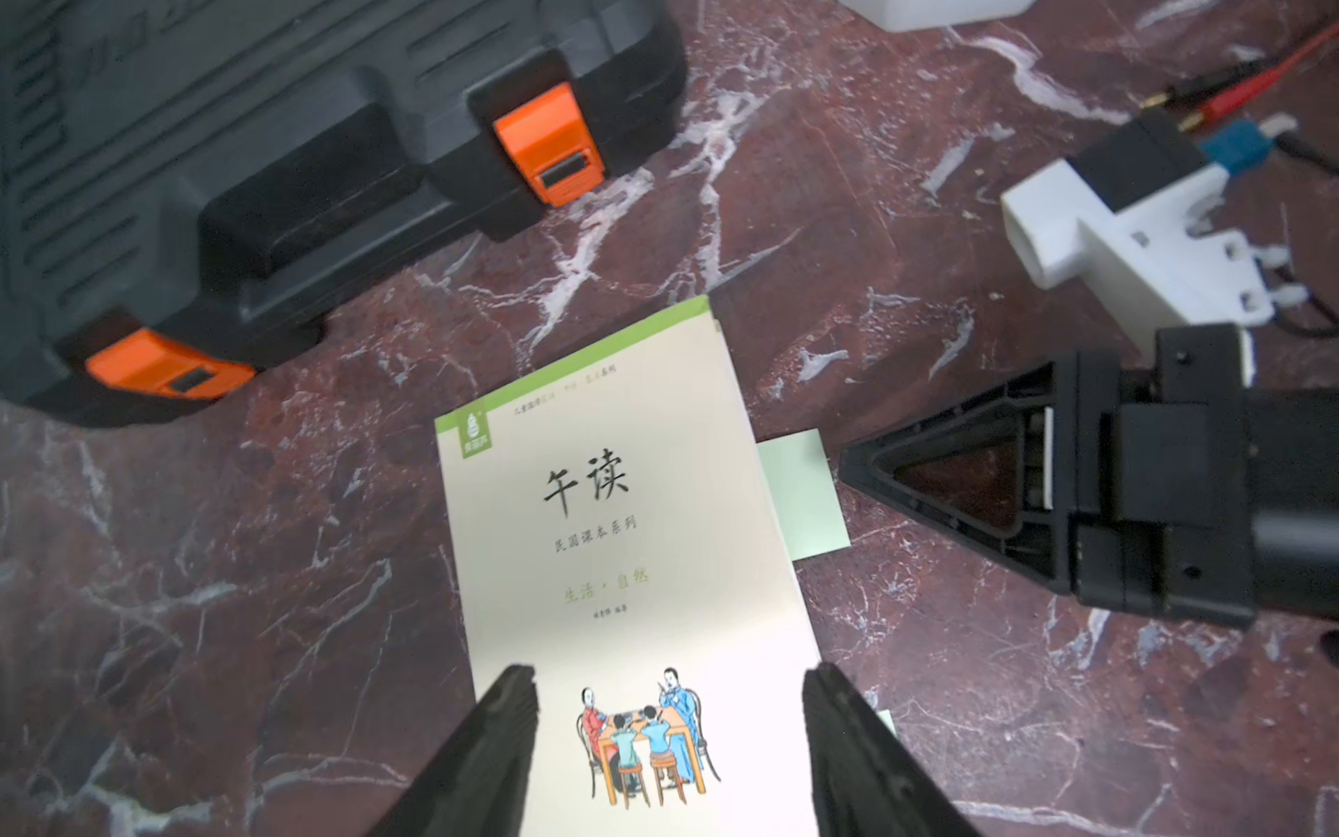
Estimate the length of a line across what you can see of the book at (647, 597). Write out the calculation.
Actual size ~ 16.2 cm
Edge pixels: (469, 652), (787, 556)
Size in the image = sqrt((787 - 469)**2 + (652 - 556)**2) = 332 px
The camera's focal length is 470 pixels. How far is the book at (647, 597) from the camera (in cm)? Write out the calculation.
Depth = focal length * actual size / size in the image = 470 * 16.2 / 332 = 22.9 cm
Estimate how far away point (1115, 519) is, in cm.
11.7
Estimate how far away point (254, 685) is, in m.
0.255
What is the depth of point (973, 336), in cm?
21.7
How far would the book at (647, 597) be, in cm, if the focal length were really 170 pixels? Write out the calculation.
Depth = focal length * actual size / size in the image = 170 * 16.2 / 332 = 8.3 cm
